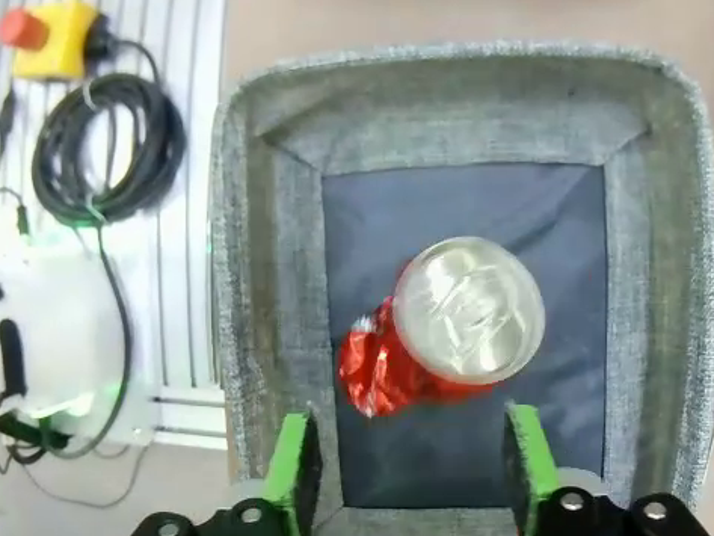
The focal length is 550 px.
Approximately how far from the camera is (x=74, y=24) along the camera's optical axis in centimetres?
43.8

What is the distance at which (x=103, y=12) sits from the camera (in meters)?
0.48

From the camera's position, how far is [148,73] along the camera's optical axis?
1.574 ft

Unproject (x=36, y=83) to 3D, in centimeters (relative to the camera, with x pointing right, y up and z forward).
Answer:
(-34.5, 19.9, 49.6)

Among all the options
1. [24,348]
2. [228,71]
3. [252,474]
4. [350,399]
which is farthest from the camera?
[24,348]

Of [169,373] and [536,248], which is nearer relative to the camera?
[536,248]

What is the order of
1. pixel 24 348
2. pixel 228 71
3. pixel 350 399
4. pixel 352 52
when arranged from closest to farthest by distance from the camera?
pixel 352 52
pixel 350 399
pixel 228 71
pixel 24 348

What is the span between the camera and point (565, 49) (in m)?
0.20

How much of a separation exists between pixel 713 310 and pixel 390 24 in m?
0.23

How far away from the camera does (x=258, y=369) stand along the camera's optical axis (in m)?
0.27

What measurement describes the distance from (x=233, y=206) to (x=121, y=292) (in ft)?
0.98

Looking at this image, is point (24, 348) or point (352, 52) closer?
point (352, 52)

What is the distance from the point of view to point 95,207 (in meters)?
0.46

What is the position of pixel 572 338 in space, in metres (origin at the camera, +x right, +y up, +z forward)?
(0.121, -0.039, 0.288)

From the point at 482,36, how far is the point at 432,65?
0.286 feet

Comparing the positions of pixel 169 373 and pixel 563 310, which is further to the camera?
pixel 169 373

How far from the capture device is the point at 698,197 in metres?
0.21

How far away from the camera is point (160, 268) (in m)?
0.49

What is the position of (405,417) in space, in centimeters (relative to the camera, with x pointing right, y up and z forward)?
(2.8, -8.7, 30.9)

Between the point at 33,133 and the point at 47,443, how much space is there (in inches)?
12.78

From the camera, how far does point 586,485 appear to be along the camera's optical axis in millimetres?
106

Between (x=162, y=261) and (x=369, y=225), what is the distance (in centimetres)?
26.1

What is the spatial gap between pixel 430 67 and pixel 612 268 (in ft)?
0.48
